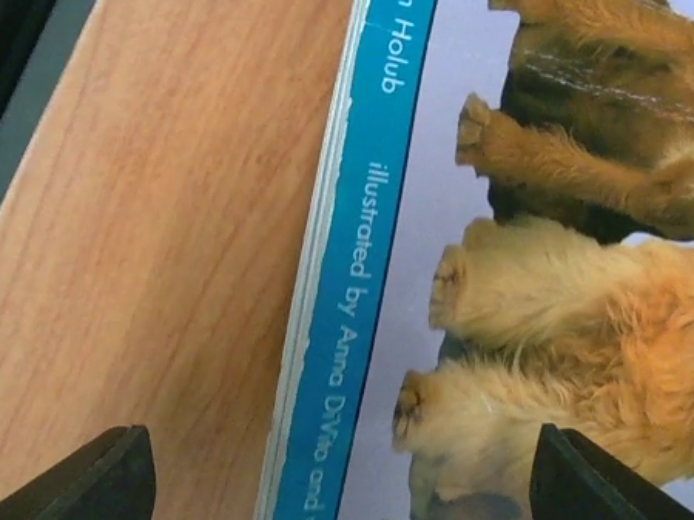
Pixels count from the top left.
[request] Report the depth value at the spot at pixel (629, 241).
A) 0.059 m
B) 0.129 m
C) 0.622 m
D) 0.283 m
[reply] B)
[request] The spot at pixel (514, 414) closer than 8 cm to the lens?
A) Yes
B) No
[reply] B)
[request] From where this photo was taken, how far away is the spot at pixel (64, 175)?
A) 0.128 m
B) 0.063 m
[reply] A)
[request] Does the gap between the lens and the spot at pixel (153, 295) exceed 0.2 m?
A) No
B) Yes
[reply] A)
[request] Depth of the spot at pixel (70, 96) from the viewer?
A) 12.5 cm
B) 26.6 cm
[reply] A)
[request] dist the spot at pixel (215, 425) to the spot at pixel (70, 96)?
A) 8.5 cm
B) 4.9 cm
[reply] A)
